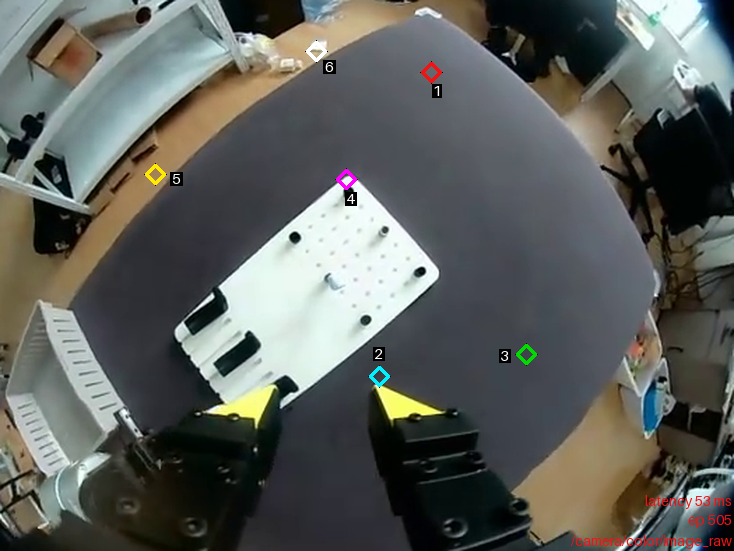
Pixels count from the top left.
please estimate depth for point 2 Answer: Approximately 32.7 cm
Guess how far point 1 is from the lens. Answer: Approximately 37.4 cm
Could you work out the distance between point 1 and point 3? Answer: Approximately 43.0 cm
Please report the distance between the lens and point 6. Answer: Approximately 119.0 cm
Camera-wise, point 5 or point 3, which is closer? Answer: Point 3
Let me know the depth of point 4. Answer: Approximately 34.0 cm
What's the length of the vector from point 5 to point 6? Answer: Approximately 102.2 cm
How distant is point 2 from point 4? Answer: Approximately 23.4 cm
